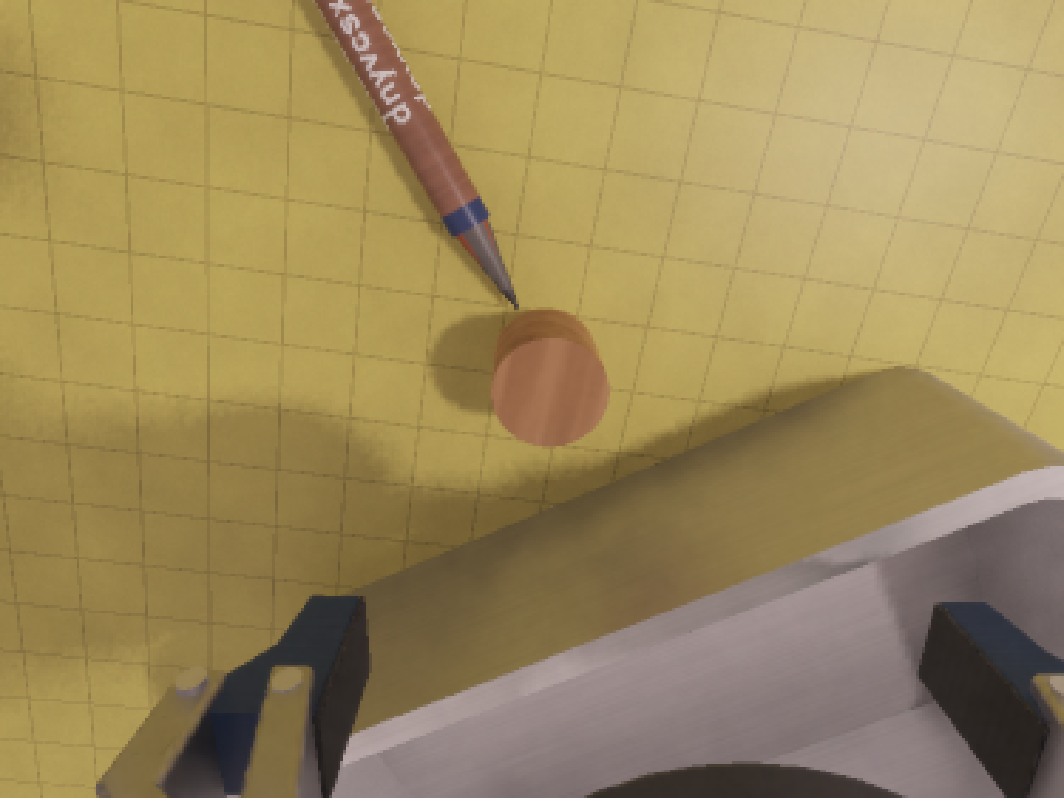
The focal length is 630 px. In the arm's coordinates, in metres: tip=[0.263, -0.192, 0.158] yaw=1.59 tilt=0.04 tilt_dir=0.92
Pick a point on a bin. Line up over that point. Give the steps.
Bin: at (750, 668)
Where the gripper would land: (600, 459)
Gap right in the picture ~ 0.054 m
Gap up in the picture ~ -0.078 m
Picture right, in the arm's axes = (cos(yaw), sin(yaw)) = (cos(1.59), sin(1.59)) = (-0.019, 1.000)
Picture up, in the arm's axes = (-sin(yaw), cos(yaw)) = (-1.000, -0.019)
Move = gap right * picture right + gap up * picture up = 0.054 * (-0.019, 1.000) + (-0.078) * (-1.000, -0.019) = (0.077, 0.055) m
Target = tip + move = (0.263, -0.192) + (0.077, 0.055) = (0.340, -0.137) m
Distance to move = sqrt(0.077**2 + 0.055**2) = 0.095 m
Already lined up (within 0.02 m)? 0.095 >= 0.02, so no
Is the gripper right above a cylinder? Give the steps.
Cylinder: at (549, 379)
Where the gripper would land: (600, 459)
Gap right in the picture ~ -0.017 m
Gap up in the picture ~ 0.037 m
Picture right, in the arm's axes = (cos(yaw), sin(yaw)) = (cos(1.59), sin(1.59)) = (-0.019, 1.000)
Picture up, in the arm's axes = (-sin(yaw), cos(yaw)) = (-1.000, -0.019)
Move = gap right * picture right + gap up * picture up = -0.017 * (-0.019, 1.000) + 0.037 * (-1.000, -0.019) = (-0.037, -0.018) m
Target = tip + move = (0.263, -0.192) + (-0.037, -0.018) = (0.226, -0.210) m
Distance to move = sqrt((-0.037)**2 + (-0.018)**2) = 0.041 m
Lined up (within 0.02 m)? 0.041 >= 0.02, so no
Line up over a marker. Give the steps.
Marker: at (356, 24)
Where the gripper would land: (600, 459)
Gap right in the picture ~ -0.061 m
Gap up in the picture ~ 0.116 m
Picture right, in the arm's axes = (cos(yaw), sin(yaw)) = (cos(1.59), sin(1.59)) = (-0.019, 1.000)
Picture up, in the arm's axes = (-sin(yaw), cos(yaw)) = (-1.000, -0.019)
Move = gap right * picture right + gap up * picture up = -0.061 * (-0.019, 1.000) + 0.116 * (-1.000, -0.019) = (-0.115, -0.063) m
Target = tip + move = (0.263, -0.192) + (-0.115, -0.063) = (0.148, -0.255) m
Distance to move = sqrt((-0.115)**2 + (-0.063)**2) = 0.131 m
Already lined up (within 0.02 m)? 0.131 >= 0.02, so no
